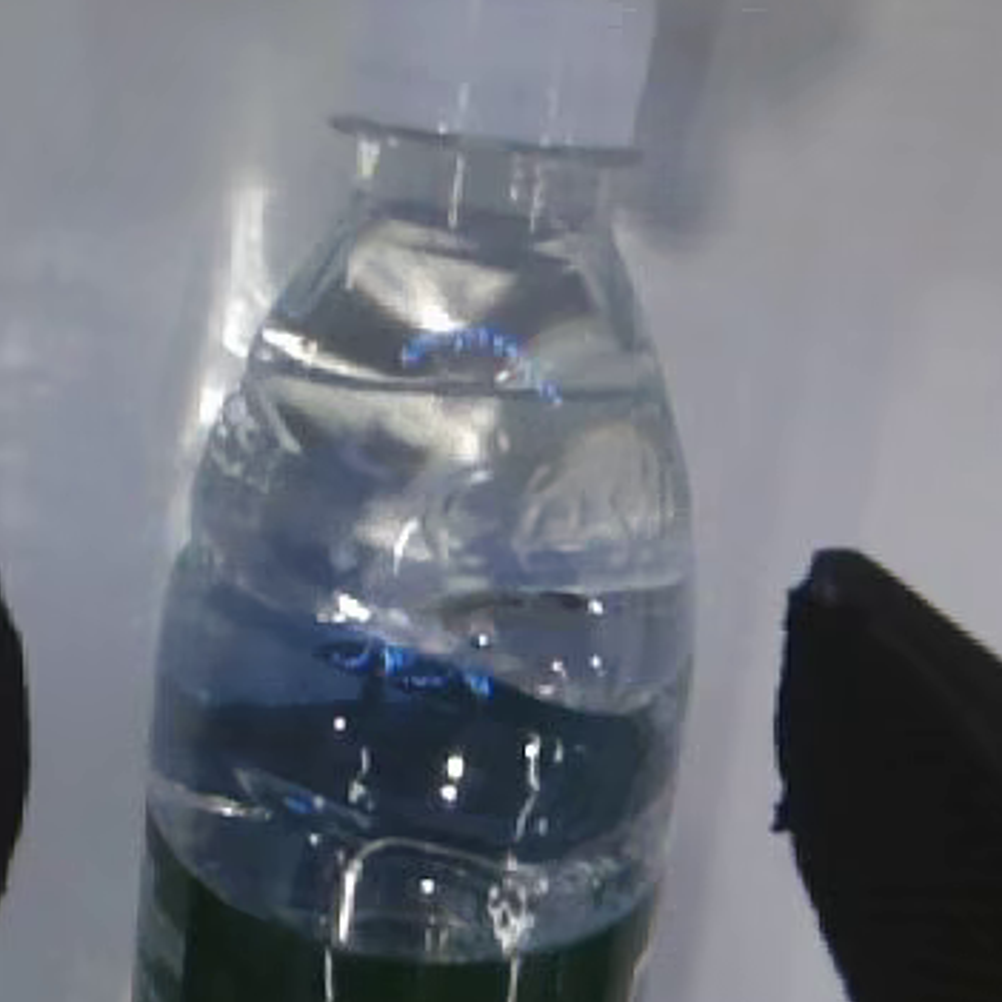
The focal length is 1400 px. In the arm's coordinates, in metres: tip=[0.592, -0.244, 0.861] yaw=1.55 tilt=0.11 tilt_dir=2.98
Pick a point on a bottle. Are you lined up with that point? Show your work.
Bottle: pixel (446, 529)
Going straight down, the gripper lands at: (389, 508)
Error right in the image ≈ 0.006 m
Error up in the image ≈ -0.003 m
Image right, in the arm's axes = (cos(yaw), sin(yaw)) = (cos(1.55), sin(1.55)) = (0.021, 1.000)
Image up, in the arm's axes = (-sin(yaw), cos(yaw)) = (-1.000, 0.021)
Move = error right × image right + error up × image up = 0.006 × (0.021, 1.000) + (-0.003) × (-1.000, 0.021) = (0.003, 0.006) m
New position = tip + move = (0.592, -0.244) + (0.003, 0.006) = (0.595, -0.238) m
Distance to move = √(0.003² + 0.006²) = 0.007 m
Lined up (within 0.02 m)? 0.007 < 0.02, so yes
